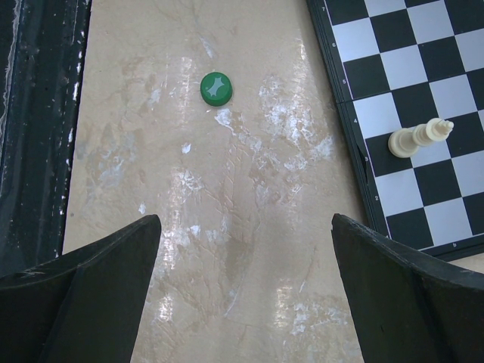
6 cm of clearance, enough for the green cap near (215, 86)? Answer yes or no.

yes

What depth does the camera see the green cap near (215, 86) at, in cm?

27.4 cm

